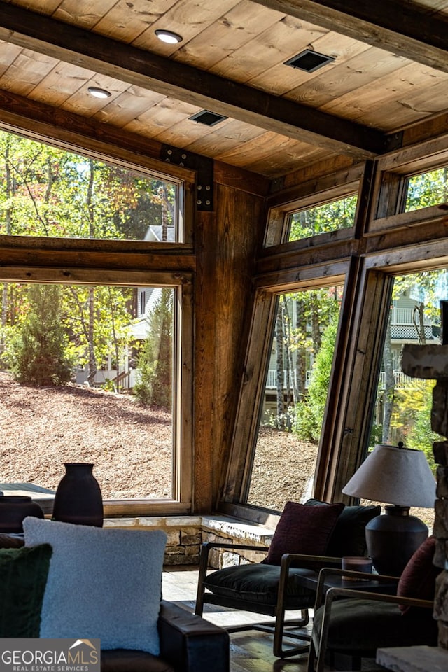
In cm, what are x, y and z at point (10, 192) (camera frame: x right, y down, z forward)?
(-174, -117, 680)

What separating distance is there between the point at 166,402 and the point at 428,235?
284cm

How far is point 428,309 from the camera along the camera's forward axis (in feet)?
17.6

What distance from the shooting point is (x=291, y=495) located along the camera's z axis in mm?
6551

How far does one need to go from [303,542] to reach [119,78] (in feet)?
10.3

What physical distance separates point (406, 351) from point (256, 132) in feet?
11.9

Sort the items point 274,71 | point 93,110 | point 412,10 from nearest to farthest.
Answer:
point 412,10
point 274,71
point 93,110

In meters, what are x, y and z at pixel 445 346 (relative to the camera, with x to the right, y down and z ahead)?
(0.78, 0.04, 2.95)

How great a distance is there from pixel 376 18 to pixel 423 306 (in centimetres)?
203

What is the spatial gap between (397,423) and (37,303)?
312cm

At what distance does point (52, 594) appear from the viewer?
9.57 feet

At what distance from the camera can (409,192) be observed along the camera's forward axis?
18.8 feet

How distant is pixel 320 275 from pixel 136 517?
2.51 m

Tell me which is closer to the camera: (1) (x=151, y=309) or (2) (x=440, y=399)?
(2) (x=440, y=399)

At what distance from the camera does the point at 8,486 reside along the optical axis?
6523 millimetres

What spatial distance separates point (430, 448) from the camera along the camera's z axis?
17.2 feet

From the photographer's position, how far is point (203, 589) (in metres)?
4.82

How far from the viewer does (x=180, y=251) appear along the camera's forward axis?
712 cm

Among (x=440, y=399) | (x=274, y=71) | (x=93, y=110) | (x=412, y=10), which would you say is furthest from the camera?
(x=93, y=110)

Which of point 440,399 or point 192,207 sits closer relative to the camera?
point 440,399

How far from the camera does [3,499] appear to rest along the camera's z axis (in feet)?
14.8

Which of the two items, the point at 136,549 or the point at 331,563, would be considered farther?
the point at 331,563

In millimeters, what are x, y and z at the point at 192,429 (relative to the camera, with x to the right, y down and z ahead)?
(-270, 792, 7082)
